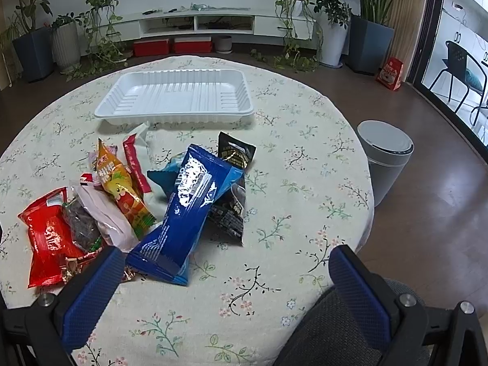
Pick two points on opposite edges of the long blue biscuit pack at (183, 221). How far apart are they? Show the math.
Physical size ≈ 12.1 cm
Endpoints: (153, 276), (219, 158)
Size in the image = √((219 - 153)² + (276 - 158)²) = 135 px
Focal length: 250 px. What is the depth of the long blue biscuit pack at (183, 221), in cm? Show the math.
Depth = focal length × physical size / size in the image = 250 × 12.1 / 135 = 22.4 cm
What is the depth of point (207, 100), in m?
0.449
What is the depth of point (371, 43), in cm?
163.8
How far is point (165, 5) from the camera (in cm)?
179.8
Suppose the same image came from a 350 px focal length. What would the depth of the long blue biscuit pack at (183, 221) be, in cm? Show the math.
Depth = focal length × physical size / size in the image = 350 × 12.1 / 135 = 31.4 cm
